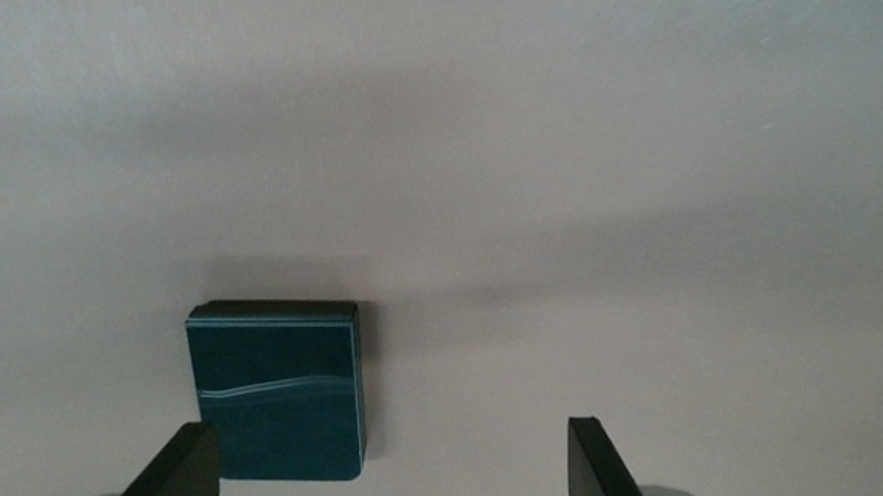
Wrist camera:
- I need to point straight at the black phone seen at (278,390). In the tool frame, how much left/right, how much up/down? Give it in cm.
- You'd move 5.3 cm to the left and 2.5 cm down.
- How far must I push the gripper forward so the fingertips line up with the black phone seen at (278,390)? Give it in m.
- 0.085 m in the pointing direction.
